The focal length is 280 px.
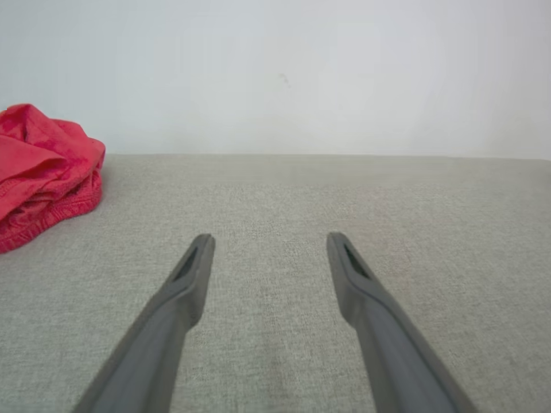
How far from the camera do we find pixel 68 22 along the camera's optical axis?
419 millimetres

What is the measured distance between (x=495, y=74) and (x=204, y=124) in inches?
24.74

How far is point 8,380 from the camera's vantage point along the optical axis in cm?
13.7

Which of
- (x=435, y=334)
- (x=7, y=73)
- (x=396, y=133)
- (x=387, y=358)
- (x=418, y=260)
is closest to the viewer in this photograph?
(x=387, y=358)

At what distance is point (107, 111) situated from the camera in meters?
0.503

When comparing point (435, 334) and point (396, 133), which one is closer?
point (435, 334)

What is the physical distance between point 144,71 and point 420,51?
52.3cm

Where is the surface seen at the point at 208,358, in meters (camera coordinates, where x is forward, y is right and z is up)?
(0.157, -0.038, -0.085)

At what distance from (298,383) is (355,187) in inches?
8.73

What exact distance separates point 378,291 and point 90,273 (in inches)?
7.94

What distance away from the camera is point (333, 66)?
53.4 centimetres

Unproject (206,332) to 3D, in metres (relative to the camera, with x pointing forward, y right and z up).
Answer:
(0.169, -0.041, -0.076)

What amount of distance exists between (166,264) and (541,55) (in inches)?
33.55

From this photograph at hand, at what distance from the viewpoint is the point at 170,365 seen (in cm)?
6.7

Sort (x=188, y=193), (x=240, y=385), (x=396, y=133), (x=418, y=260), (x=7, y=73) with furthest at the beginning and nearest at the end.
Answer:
(x=396, y=133)
(x=7, y=73)
(x=188, y=193)
(x=418, y=260)
(x=240, y=385)

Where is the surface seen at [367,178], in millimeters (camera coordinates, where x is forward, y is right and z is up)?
(351, 112, 34)

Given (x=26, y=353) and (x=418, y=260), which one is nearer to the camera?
(x=26, y=353)

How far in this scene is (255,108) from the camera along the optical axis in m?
0.548

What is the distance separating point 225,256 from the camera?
0.219 meters

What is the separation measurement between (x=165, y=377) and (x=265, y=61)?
0.537 m

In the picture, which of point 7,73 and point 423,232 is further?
point 7,73

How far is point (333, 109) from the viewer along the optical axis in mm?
581

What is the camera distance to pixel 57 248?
21.5cm
